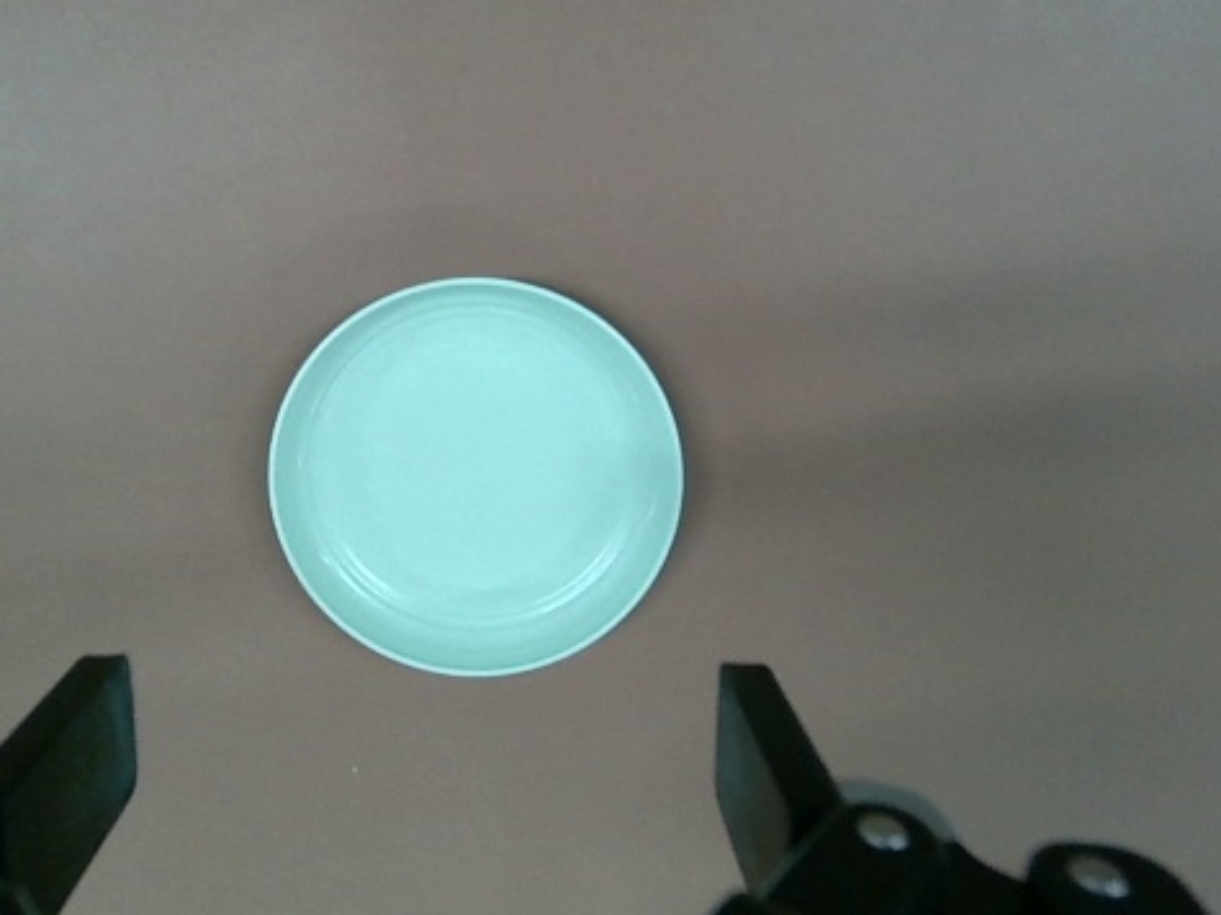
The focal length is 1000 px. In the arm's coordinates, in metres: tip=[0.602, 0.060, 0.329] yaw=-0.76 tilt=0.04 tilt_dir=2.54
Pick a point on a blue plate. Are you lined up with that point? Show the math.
Blue plate: pixel (479, 453)
Where the gripper would land: (499, 362)
Offset right in the picture ≈ -0.011 m
Offset up in the picture ≈ -0.046 m
Picture right, in the arm's axes = (cos(yaw), sin(yaw)) = (cos(-0.76), sin(-0.76)) = (0.725, -0.689)
Picture up, in the arm's axes = (-sin(yaw), cos(yaw)) = (0.689, 0.725)
Move = offset right · picture right + offset up · picture up = -0.011 · (0.725, -0.689) + (-0.046) · (0.689, 0.725) = (-0.040, -0.026) m
Target = tip + move = (0.602, 0.060) + (-0.040, -0.026) = (0.562, 0.034) m
Length of the move = √((-0.040)² + (-0.026)²) = 0.048 m
Lined up (within 0.02 m)? 0.048 ≥ 0.02, so no
